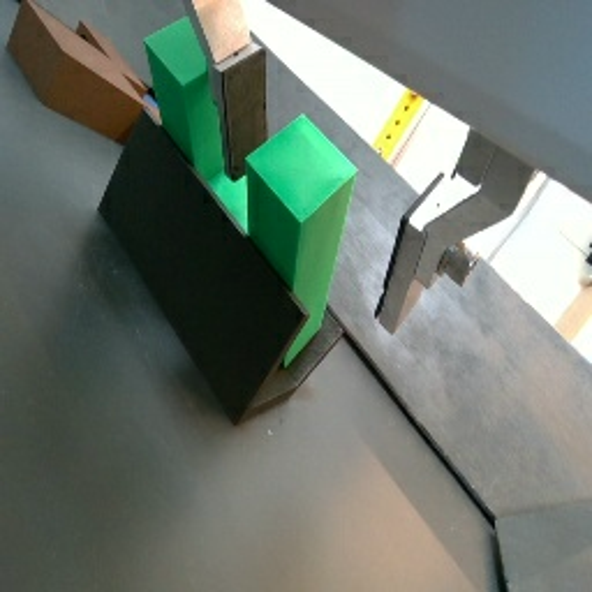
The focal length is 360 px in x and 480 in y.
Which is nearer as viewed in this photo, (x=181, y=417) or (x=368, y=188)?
(x=181, y=417)

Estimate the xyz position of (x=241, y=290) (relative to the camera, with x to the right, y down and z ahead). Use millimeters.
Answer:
(-20, -3, 157)

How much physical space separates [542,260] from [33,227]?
10.320 feet

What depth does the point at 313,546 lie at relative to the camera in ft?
0.461

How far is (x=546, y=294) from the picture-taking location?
8.618 ft

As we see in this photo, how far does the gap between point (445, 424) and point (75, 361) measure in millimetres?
324

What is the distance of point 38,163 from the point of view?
18.4cm

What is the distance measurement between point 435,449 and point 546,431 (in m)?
0.116

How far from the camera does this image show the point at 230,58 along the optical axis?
5.36 inches

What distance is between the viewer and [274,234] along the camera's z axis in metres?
0.142

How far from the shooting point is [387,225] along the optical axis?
44.2 centimetres

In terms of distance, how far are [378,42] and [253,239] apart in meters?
0.094

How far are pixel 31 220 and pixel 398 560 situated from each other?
0.668 ft

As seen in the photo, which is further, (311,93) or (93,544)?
(311,93)

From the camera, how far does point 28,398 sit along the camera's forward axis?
100 millimetres

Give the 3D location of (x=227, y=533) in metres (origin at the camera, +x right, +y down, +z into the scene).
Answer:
(-0.020, 0.057, 0.117)

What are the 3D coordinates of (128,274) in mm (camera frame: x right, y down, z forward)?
(-78, -9, 176)

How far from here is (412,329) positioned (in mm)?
384

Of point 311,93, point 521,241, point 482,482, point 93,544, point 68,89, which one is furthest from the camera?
point 521,241

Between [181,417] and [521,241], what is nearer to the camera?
[181,417]

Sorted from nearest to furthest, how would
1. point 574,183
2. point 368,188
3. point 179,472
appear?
point 574,183 → point 179,472 → point 368,188

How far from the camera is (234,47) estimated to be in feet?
0.449
